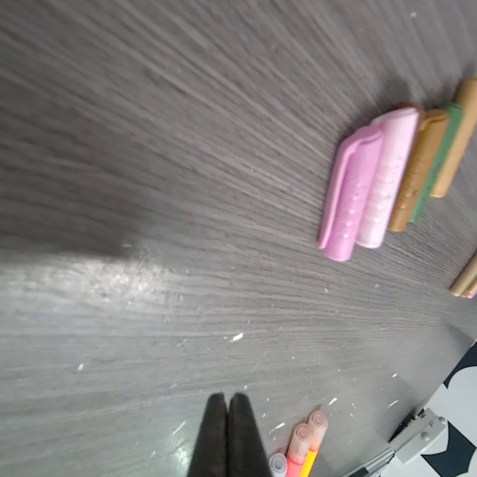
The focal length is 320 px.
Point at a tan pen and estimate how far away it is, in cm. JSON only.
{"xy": [471, 98], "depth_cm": 15.7}
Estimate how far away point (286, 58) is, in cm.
10.1
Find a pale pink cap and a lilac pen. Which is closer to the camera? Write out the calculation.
Pale pink cap: at (301, 439), depth ~ 27.1 cm
Lilac pen: at (359, 150), depth ~ 12.8 cm
Depths: 12.8 < 27.1
Answer: lilac pen
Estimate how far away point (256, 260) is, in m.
0.139
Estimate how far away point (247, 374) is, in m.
0.183
